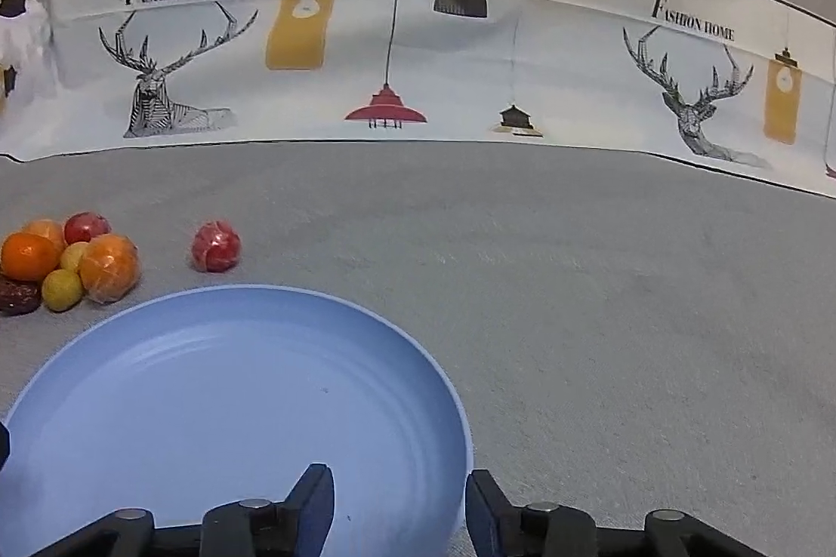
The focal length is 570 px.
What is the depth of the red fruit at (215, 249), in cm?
35.1
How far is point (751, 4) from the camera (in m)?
0.514
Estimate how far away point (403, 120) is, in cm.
54.0
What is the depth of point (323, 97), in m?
0.543
